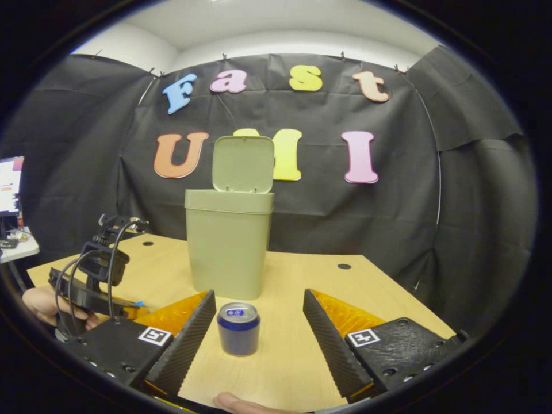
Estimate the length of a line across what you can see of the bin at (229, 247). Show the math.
Actual span ≈ 19.2 cm
Opposite edges: (186, 216), (270, 218)
Span in pixels = √((270 - 186)² + (218 - 216)²) = 84 px
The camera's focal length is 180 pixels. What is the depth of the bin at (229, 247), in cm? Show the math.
Depth = focal length · actual span / span in pixels = 180 · 19.2 / 84 = 41.1 cm
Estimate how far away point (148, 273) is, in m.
0.480
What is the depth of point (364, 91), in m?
0.680
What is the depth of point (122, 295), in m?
0.323
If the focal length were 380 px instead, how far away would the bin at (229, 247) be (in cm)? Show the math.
Depth = focal length · actual span / span in pixels = 380 · 19.2 / 84 = 86.9 cm
